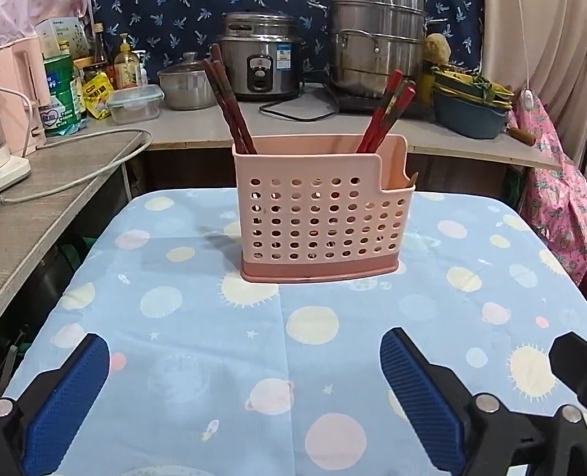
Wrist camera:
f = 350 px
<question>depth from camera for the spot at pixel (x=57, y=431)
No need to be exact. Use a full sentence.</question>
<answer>Along the camera's viewing axis, the spot at pixel (x=57, y=431) is 6 cm out.</answer>
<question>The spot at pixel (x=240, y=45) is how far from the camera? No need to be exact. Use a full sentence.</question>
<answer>The estimated depth of the spot at pixel (x=240, y=45) from the camera is 84 cm.</answer>
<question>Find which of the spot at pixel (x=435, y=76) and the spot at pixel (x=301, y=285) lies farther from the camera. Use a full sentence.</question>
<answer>Of the spot at pixel (x=435, y=76) and the spot at pixel (x=301, y=285), the camera is farther from the spot at pixel (x=435, y=76).</answer>
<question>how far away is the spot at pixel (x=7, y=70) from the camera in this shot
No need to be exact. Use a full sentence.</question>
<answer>From the viewpoint of this photo, the spot at pixel (x=7, y=70) is 43 cm away.</answer>
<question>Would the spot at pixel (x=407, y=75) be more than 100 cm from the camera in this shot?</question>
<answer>No.</answer>
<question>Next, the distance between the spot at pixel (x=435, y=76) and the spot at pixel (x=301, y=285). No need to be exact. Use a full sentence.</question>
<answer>As the crow flies, the spot at pixel (x=435, y=76) to the spot at pixel (x=301, y=285) is 78 cm.</answer>
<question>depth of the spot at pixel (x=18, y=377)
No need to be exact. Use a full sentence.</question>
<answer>The z-distance from the camera to the spot at pixel (x=18, y=377) is 24 cm.</answer>
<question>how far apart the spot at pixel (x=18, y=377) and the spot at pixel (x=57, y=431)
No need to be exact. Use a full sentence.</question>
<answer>A straight line from the spot at pixel (x=18, y=377) to the spot at pixel (x=57, y=431) would be 28 cm long.</answer>
